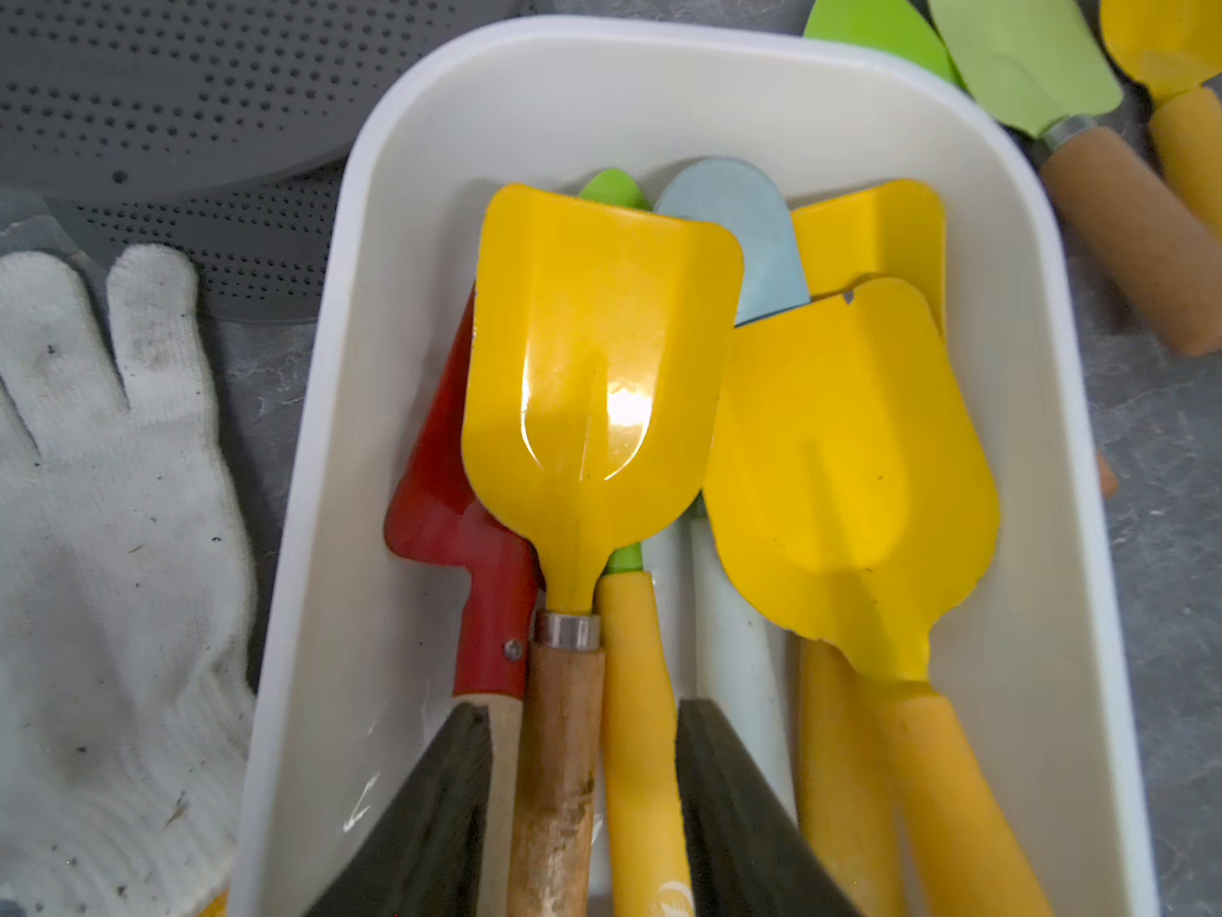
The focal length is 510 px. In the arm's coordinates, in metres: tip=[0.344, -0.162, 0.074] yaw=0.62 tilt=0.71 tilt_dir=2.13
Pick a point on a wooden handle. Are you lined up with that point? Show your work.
Wooden handle: pixel (560, 750)
Where the gripper would land, going straight down: (569, 694)
Offset right in the image ≈ -0.002 m
Offset up in the image ≈ -0.011 m
Image right, in the arm's axes = (cos(yaw), sin(yaw)) = (cos(0.62), sin(0.62)) = (0.814, 0.581)
Image up, in the arm's axes = (-sin(yaw), cos(yaw)) = (-0.581, 0.814)
Move = offset right × image right + offset up × image up = -0.002 × (0.814, 0.581) + (-0.011) × (-0.581, 0.814) = (0.005, -0.010) m
Target = tip + move = (0.344, -0.162) + (0.005, -0.010) = (0.349, -0.172) m
Distance to move = √(0.005² + (-0.010)²) = 0.011 m
Lined up (within 0.02 m)? 0.011 < 0.02, so yes
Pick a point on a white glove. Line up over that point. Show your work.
White glove: pixel (34, 516)
Where the gripper would land, going straight down: (569, 694)
Offset right in the image ≈ -0.156 m
Offset up in the image ≈ 0.044 m
Image right, in the arm's axes = (cos(yaw), sin(yaw)) = (cos(0.62), sin(0.62)) = (0.814, 0.581)
Image up, in the arm's axes = (-sin(yaw), cos(yaw)) = (-0.581, 0.814)
Move = offset right × image right + offset up × image up = -0.156 × (0.814, 0.581) + 0.044 × (-0.581, 0.814) = (-0.153, -0.055) m
Target = tip + move = (0.344, -0.162) + (-0.153, -0.055) = (0.191, -0.217) m
Distance to move = √((-0.153)² + (-0.055)²) = 0.163 m
Lined up to begin with (within 0.02 m)? 0.163 ≥ 0.02, so no
